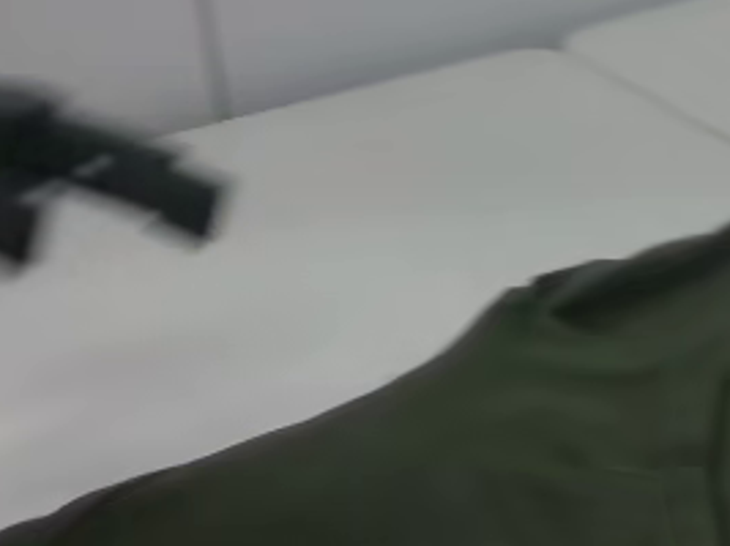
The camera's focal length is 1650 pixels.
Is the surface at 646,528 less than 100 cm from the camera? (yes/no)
yes
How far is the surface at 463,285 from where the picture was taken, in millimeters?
It's about 695 mm away.
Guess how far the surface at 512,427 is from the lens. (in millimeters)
590 mm.
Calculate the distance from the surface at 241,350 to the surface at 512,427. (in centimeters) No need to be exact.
My estimate is 13 cm.
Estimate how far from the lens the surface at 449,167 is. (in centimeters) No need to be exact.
Approximately 80 cm.
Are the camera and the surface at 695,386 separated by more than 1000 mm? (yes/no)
no
